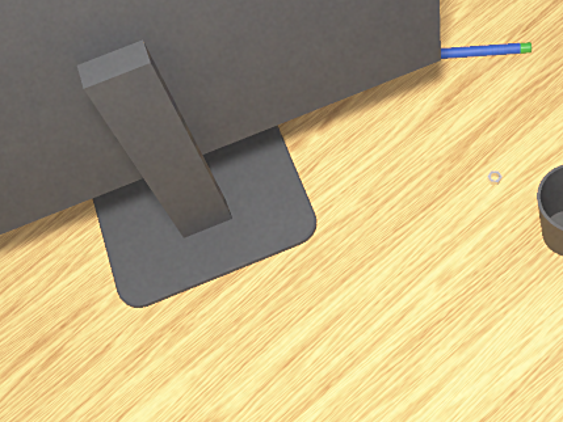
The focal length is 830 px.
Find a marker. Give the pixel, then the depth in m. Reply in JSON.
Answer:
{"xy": [486, 50], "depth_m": 0.914}

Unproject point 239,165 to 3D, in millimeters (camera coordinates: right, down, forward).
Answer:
(-45, -49, 905)

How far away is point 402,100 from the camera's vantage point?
0.917 metres

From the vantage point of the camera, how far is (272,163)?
0.899m

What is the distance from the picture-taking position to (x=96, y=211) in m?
0.913

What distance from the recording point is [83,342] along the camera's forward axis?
2.800 feet

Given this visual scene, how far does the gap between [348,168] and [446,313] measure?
19.4cm

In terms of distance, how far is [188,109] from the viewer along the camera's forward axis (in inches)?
29.31

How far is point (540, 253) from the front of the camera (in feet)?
2.643

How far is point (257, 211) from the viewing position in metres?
0.874

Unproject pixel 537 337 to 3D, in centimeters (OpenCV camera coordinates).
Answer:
(24.0, 11.9, 76.9)

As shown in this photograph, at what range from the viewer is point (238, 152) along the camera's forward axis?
0.913 meters

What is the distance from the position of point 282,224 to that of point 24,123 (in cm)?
28.7
